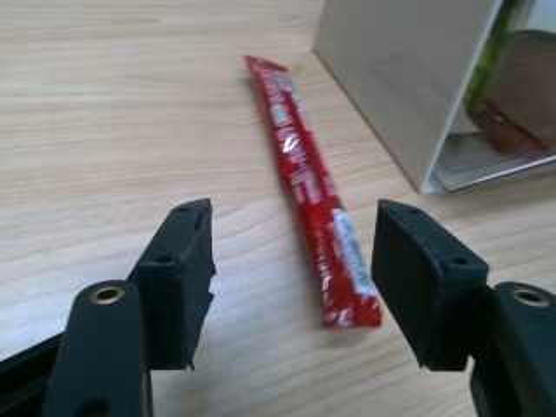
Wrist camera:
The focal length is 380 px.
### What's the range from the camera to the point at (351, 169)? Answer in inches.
Looks like 7.1 in.

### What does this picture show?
A long, narrow red packet lies on a light wooden surface between the two black fingers of a gripper, with a pale box-like container nearby.

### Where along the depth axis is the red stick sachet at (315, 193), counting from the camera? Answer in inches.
Its depth is about 5.9 in.

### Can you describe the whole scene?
A slim, shiny red packet with pale printing lies on a light wood-grain surface. Two black gripper fingers reach in from the bottom corners, one on each side of the packet's near end. At the upper right is a pale open container with some green and brownish things inside.

